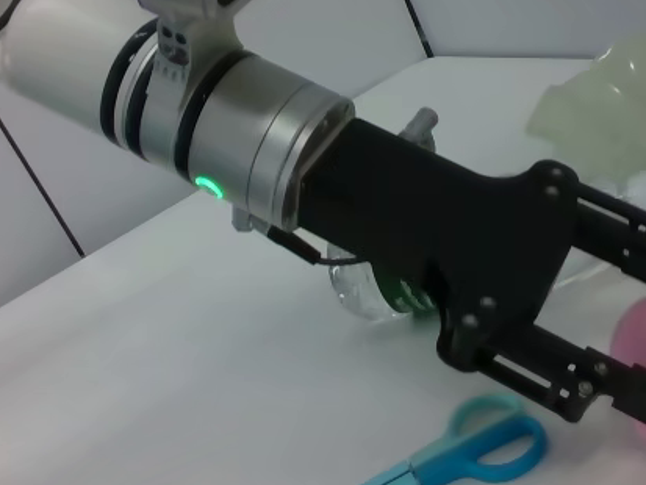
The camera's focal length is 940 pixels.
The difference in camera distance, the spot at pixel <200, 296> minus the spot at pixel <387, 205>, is 35 centimetres.
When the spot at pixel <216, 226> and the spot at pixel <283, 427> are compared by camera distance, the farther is the spot at pixel <216, 226>.
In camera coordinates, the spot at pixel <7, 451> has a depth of 59 centimetres.
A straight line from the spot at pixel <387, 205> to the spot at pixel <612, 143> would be 27 centimetres long.
